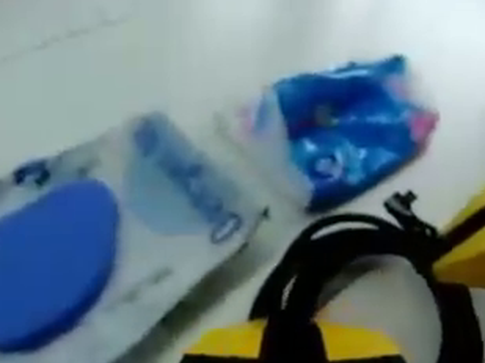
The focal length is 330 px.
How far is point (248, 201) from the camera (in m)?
0.14
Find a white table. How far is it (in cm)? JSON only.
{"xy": [167, 18], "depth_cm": 33.7}
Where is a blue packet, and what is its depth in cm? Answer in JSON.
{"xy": [347, 128], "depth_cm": 20.7}
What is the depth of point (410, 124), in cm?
21.6
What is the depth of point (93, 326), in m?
0.11
